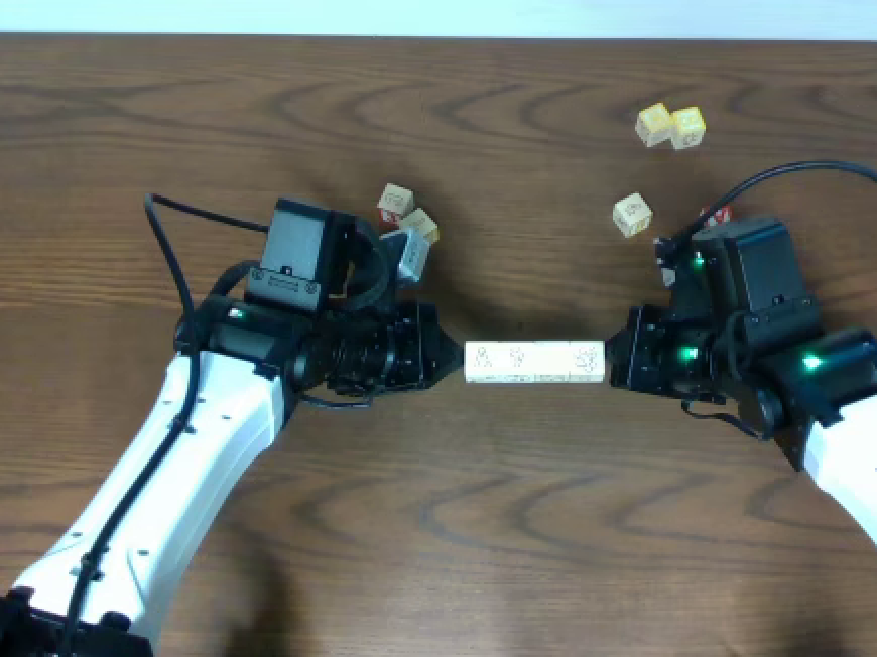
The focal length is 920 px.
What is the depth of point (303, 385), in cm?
57.9
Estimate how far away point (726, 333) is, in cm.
64.9
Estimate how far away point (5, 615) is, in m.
0.411
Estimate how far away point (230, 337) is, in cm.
55.5
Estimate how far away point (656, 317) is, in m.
0.696
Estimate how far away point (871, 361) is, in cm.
54.5
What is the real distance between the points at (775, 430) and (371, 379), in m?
0.298
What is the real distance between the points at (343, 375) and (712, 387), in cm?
26.7
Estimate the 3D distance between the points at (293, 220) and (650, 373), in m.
0.286
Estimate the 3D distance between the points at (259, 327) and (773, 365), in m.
0.313
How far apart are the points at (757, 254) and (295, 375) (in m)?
0.299
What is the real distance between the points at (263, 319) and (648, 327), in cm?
28.8
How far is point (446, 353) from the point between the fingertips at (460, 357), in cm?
1.5
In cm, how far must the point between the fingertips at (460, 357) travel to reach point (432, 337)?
4.4
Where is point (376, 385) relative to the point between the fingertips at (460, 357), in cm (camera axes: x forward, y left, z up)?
-7.6, 6.4, -2.2
